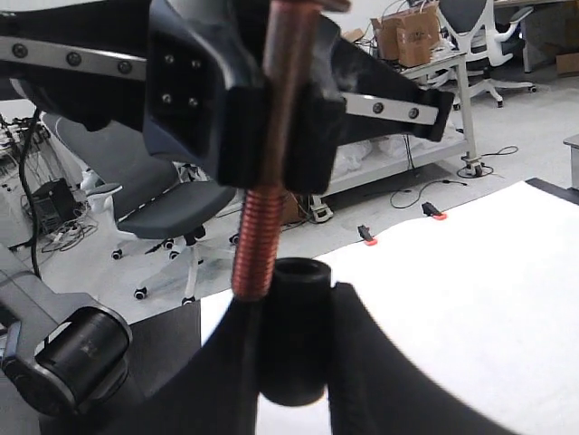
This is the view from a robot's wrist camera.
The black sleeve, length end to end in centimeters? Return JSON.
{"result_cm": 3.6}

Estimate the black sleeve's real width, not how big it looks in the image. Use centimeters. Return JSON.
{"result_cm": 1.7}

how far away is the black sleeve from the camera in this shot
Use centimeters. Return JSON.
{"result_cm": 10.6}

